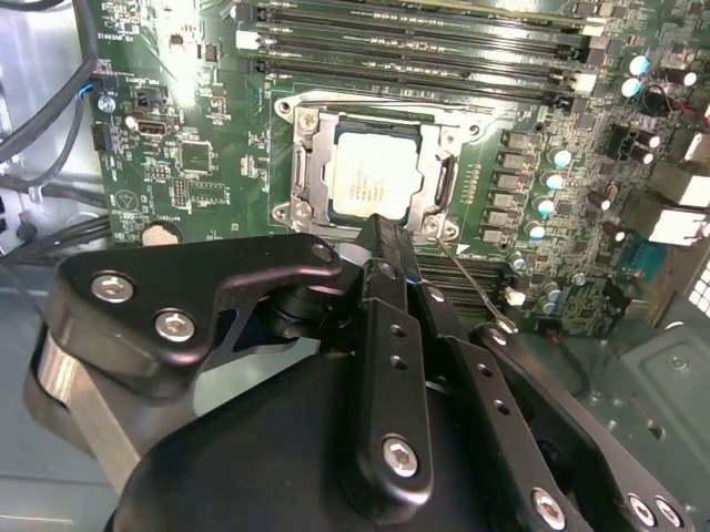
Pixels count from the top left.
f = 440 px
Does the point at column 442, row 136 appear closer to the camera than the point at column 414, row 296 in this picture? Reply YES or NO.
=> NO
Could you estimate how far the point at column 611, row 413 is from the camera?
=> 0.222 m
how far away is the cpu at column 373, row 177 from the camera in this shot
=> 0.225 m
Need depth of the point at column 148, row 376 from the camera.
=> 0.065 m
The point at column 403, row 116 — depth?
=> 0.215 m
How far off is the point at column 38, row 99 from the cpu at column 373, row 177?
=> 0.183 m
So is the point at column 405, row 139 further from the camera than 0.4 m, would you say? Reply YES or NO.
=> NO
